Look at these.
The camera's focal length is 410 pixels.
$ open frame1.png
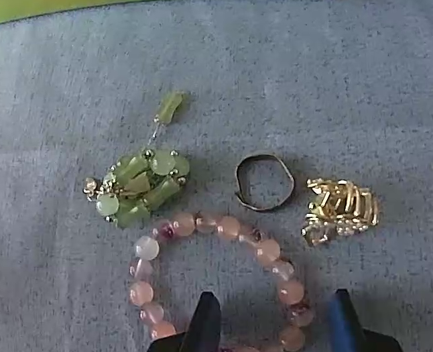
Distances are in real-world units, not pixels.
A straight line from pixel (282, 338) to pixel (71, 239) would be three inches long.
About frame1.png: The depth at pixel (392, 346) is three inches.
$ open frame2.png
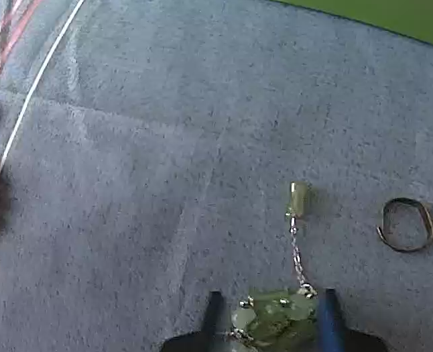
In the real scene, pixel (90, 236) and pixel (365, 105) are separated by five inches, point to point.
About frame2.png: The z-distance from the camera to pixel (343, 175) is six inches.
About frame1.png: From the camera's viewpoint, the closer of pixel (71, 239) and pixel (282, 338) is pixel (282, 338).
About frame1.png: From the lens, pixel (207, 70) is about six inches away.
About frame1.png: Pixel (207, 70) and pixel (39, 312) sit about four inches from each other.
